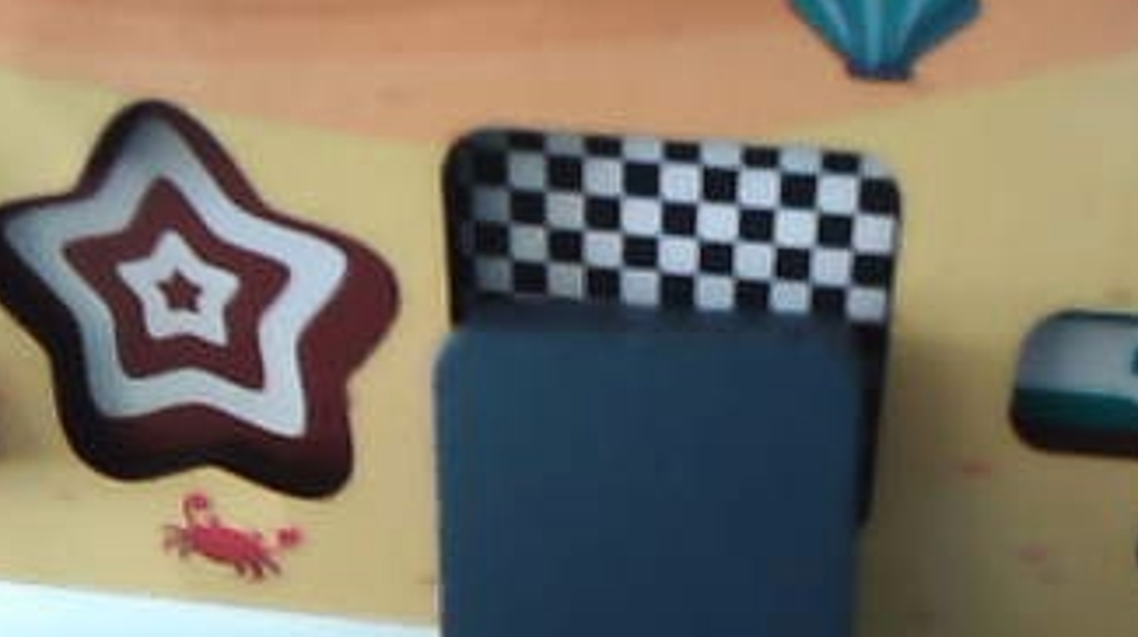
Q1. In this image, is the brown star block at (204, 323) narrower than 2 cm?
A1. No.

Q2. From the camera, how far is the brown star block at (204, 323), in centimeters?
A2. 14.0

